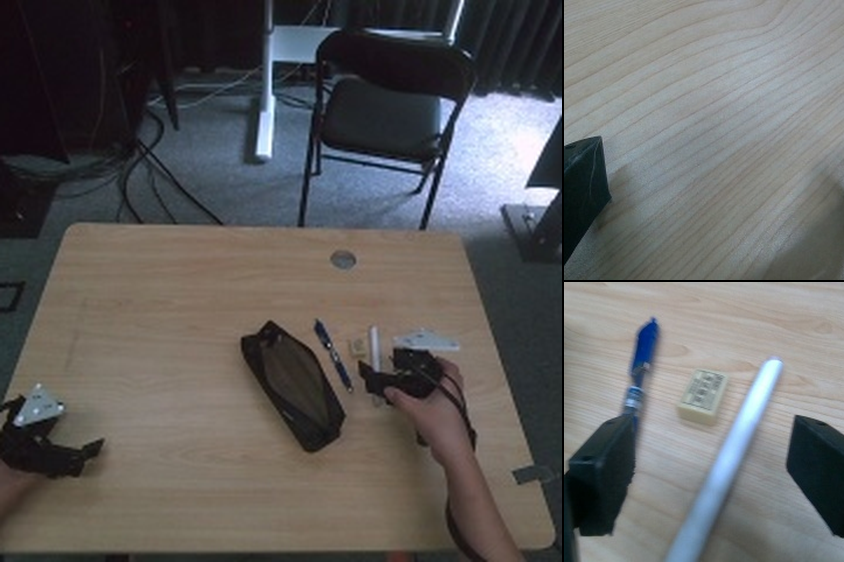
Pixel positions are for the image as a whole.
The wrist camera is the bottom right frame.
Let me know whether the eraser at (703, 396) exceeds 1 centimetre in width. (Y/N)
Y
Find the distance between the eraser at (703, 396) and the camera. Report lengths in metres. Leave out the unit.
0.149
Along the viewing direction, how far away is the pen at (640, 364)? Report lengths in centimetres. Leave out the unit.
17.1
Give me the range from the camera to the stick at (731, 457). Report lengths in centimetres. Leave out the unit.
13.0
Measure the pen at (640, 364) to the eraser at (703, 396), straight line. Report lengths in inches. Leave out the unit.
2.1
